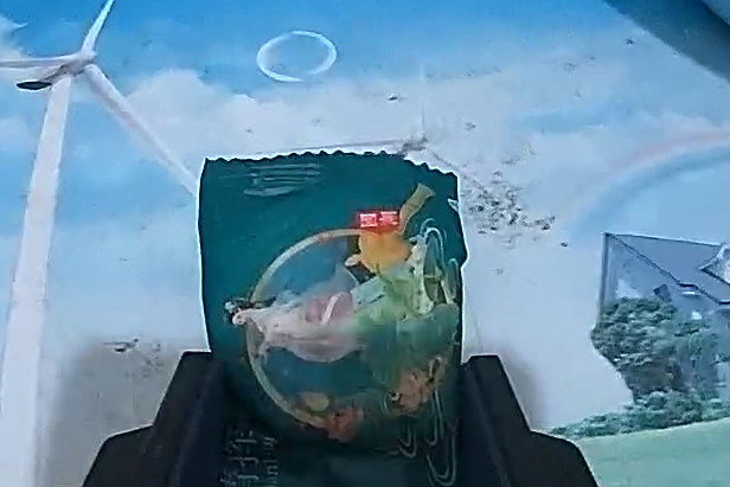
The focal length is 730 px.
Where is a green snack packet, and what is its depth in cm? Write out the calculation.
Location: (327, 256)
Opposite edges: (232, 386), (458, 374)
Size in the image = √((458 - 232)² + (386 - 374)²) = 226 px
Actual size ≈ 3.4 cm
Depth = focal length × actual size / size in the image = 730 × 3.4 / 226 = 11.0 cm
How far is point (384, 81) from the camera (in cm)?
18.6
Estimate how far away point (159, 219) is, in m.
0.156
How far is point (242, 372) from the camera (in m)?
0.105
